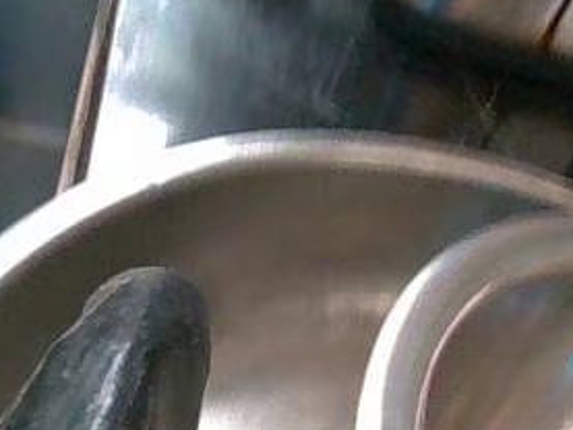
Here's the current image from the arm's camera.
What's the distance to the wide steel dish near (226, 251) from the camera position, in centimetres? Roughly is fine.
16 centimetres
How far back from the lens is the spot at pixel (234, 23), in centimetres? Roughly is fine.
25 centimetres
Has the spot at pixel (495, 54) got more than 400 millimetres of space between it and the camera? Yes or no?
No
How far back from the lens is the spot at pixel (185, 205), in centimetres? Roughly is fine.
15 centimetres
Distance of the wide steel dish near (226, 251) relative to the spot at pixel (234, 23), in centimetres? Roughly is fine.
11 centimetres
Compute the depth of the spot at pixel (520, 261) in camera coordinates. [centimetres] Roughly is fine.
14 centimetres
